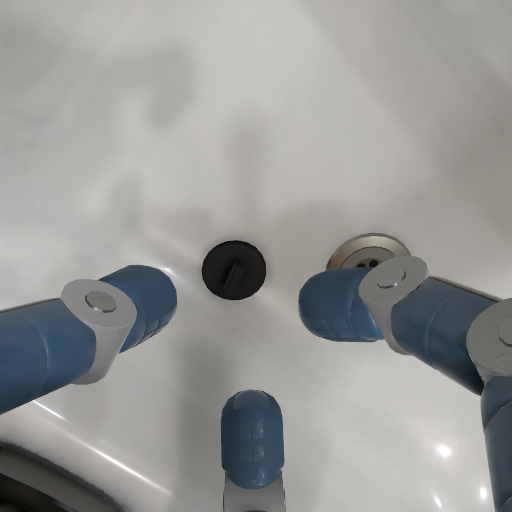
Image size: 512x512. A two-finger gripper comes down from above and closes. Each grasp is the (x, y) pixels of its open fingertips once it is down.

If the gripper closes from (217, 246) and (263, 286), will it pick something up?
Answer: Yes

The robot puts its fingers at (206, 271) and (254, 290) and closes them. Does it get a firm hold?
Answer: Yes

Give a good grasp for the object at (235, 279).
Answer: [[211, 267], [255, 279]]

